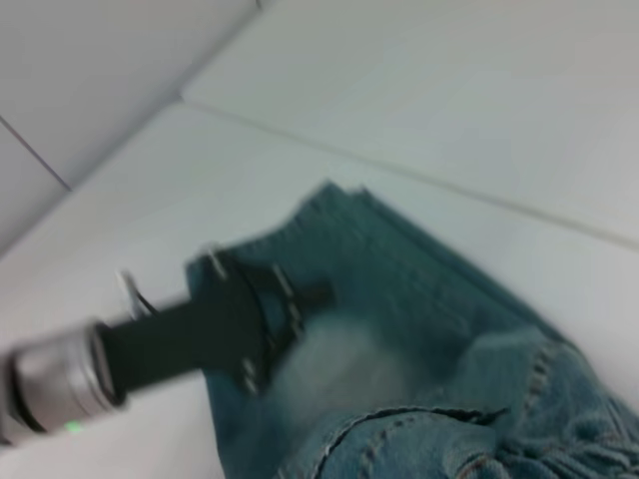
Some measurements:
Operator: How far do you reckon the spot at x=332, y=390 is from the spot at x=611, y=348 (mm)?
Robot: about 197 mm
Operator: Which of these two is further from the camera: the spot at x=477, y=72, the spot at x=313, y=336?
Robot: the spot at x=477, y=72
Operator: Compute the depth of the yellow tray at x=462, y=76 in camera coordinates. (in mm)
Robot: not in this picture
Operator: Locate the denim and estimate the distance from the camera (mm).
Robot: x=419, y=330, 465 mm
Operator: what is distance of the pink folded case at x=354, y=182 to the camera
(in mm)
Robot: not visible
